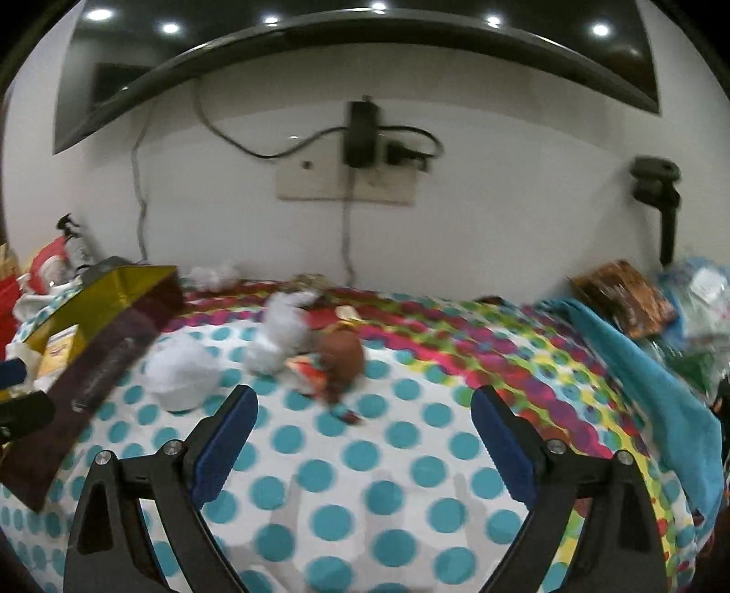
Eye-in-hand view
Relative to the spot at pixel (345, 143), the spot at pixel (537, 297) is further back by 10.3 centimeters.
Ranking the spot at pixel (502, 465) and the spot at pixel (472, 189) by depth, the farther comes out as the spot at pixel (472, 189).
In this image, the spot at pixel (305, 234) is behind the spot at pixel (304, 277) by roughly 6.6 centimeters.
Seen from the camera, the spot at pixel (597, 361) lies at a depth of 24.4 centimeters.
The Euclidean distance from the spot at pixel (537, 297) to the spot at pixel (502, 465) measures 34.5 centimeters.
